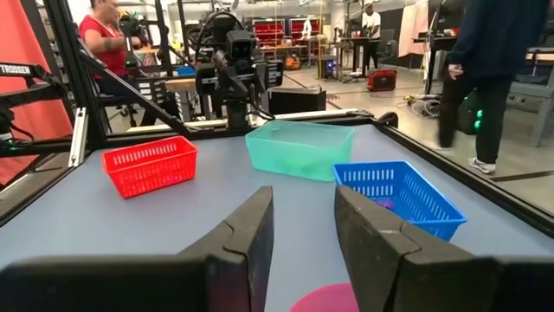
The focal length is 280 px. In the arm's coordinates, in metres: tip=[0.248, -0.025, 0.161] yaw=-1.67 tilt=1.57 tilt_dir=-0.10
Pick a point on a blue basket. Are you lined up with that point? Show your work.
Blue basket: at (387, 181)
Going straight down, the gripper lands: below the picture
Gap right in the picture ≈ 0.147 m
Gap up in the picture ≈ 0.285 m
Picture right, in the arm's axes = (cos(yaw), sin(yaw)) = (cos(-1.67), sin(-1.67)) = (-0.099, -0.995)
Picture up, in the arm's axes = (-sin(yaw), cos(yaw)) = (0.995, -0.099)
Move = gap right × picture right + gap up × picture up = 0.147 × (-0.099, -0.995) + 0.285 × (0.995, -0.099) = (0.269, -0.174) m
Target = tip + move = (0.248, -0.025) + (0.269, -0.174) = (0.517, -0.199) m
Length of the move = √(0.269² + (-0.174)²) = 0.320 m
Lined up (within 0.02 m)? 0.320 ≥ 0.02, so no
